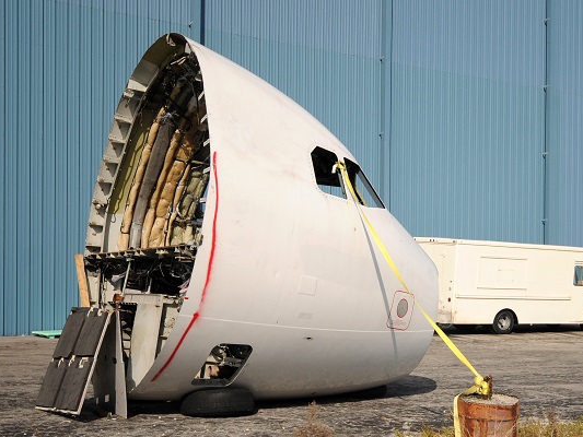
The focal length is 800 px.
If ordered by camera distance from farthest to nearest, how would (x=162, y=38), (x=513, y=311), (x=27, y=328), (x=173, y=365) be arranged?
(x=513, y=311)
(x=27, y=328)
(x=162, y=38)
(x=173, y=365)

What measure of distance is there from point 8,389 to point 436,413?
628 cm

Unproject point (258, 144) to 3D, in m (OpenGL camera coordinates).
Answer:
(-0.39, 0.87, -9.39)

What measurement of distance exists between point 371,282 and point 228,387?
2.25 metres

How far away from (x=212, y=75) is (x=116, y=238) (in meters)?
3.39

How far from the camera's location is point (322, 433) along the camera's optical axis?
25.1 ft

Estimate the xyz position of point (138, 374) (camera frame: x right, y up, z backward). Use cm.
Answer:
(-176, -179, -915)

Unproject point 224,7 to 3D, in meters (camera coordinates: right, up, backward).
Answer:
(-2.25, 7.13, -26.79)

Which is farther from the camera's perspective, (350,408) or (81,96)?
(81,96)

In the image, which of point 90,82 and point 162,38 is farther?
point 90,82

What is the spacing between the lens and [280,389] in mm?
9875

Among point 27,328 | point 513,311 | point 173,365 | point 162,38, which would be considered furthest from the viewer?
point 513,311

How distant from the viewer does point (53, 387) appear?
9.39 metres

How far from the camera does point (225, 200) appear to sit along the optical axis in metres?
8.70

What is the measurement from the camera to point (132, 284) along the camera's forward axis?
1129cm

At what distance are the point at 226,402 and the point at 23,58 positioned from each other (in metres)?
17.1

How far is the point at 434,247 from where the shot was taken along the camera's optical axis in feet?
86.6

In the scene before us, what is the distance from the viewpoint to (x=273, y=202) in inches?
361

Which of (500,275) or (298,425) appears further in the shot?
(500,275)

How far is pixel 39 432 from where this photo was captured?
335 inches

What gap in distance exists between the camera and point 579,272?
28.8 metres

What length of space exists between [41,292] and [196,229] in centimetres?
1295

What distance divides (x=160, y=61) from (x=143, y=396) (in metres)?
4.53
